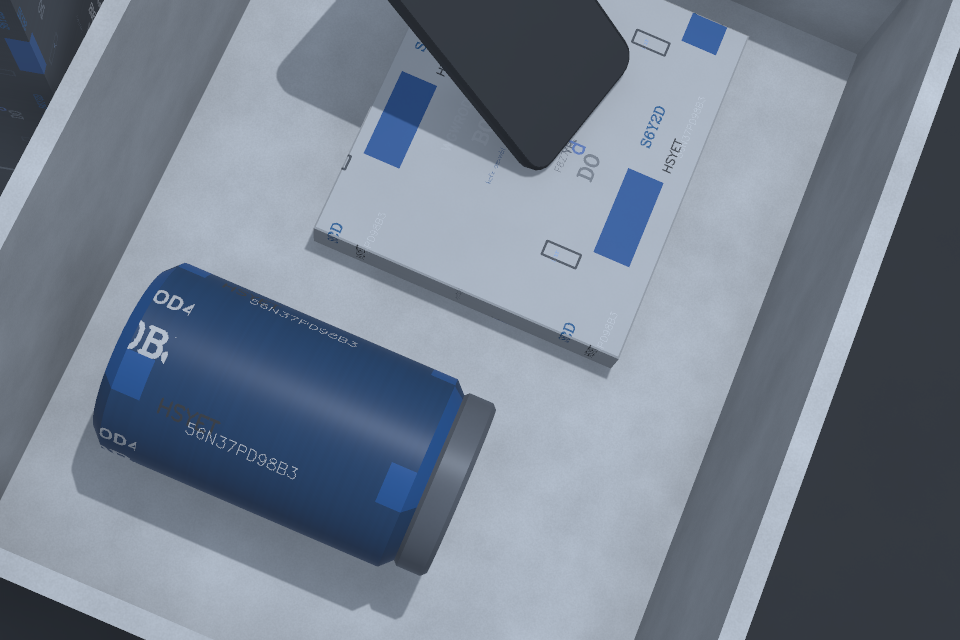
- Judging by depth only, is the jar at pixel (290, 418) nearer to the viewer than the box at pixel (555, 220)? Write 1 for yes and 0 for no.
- 1
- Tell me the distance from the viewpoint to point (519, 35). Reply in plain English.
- Approximately 0.696 m.
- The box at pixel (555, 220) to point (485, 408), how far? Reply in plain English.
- Estimated: 0.112 m.
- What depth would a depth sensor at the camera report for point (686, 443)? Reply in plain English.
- Close to 0.730 m.
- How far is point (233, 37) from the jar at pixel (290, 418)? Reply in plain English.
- Looks like 0.220 m.
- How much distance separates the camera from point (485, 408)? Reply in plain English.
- That's 0.658 m.
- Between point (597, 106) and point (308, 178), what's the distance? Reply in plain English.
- About 0.140 m.
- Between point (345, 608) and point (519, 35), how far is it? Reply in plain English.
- Roughly 0.264 m.
